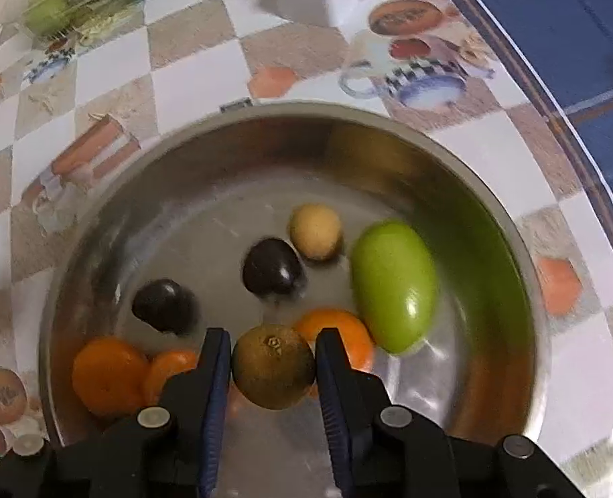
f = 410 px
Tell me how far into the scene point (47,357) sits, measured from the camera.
6.7 inches

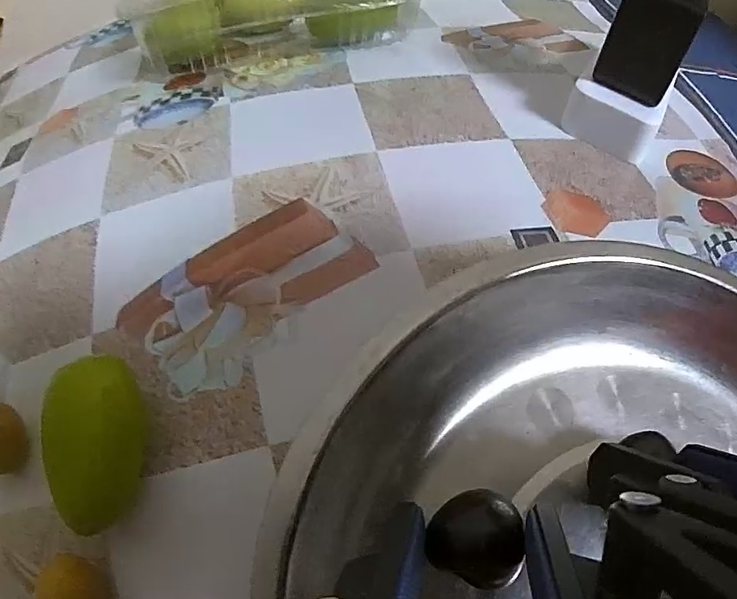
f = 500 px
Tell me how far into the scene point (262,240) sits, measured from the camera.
7.6 inches

